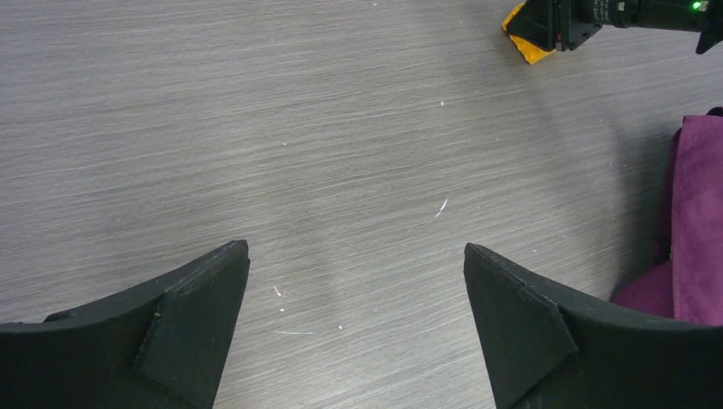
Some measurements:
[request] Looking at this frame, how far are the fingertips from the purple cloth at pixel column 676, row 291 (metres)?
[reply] 0.37 meters
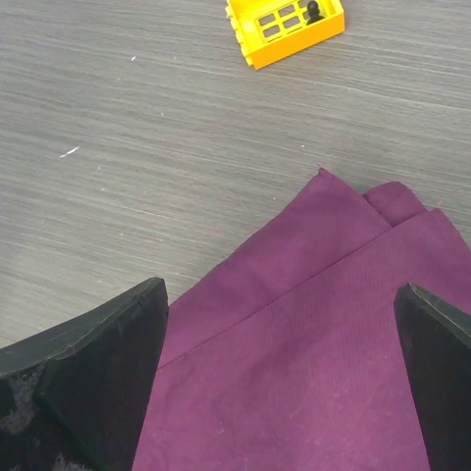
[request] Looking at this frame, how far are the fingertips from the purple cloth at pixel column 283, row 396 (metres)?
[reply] 0.19 meters
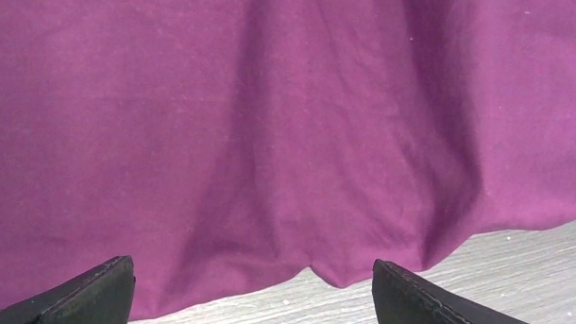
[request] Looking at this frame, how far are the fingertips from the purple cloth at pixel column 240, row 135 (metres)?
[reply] 0.14 meters
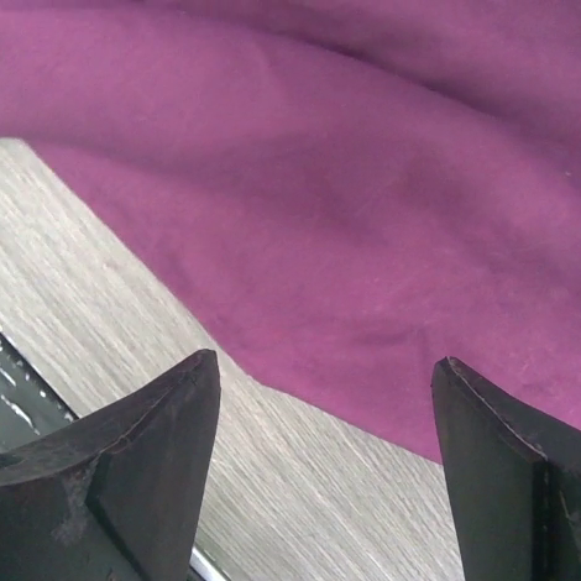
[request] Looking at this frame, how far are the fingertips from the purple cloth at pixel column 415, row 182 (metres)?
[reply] 0.12 meters
